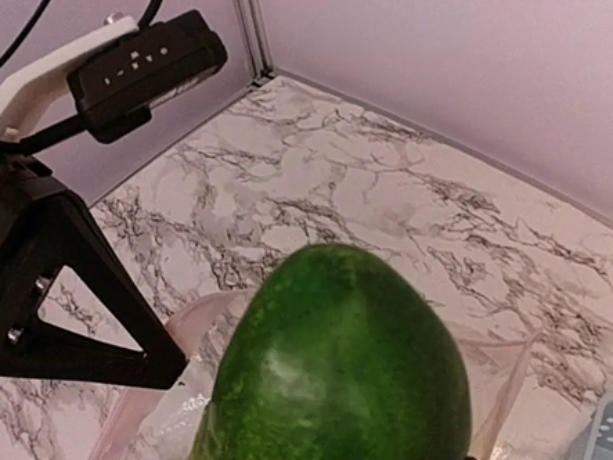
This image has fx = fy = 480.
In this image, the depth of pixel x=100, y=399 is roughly 434mm.
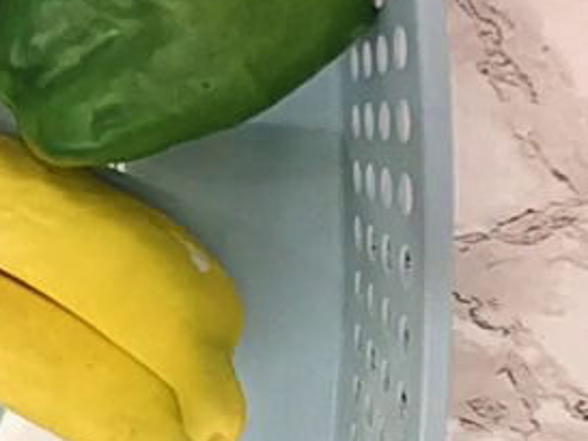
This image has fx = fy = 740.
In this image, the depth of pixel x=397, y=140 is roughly 158mm.
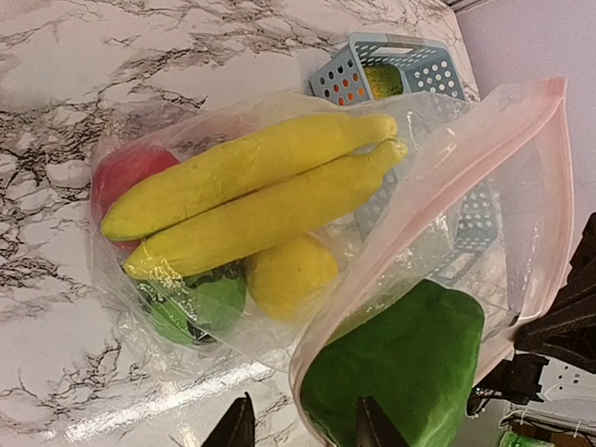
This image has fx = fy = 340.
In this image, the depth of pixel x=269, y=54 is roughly 335mm.
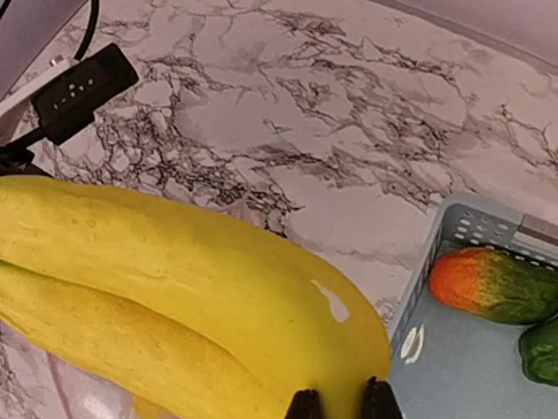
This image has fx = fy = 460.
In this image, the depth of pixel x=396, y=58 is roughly 496mm.
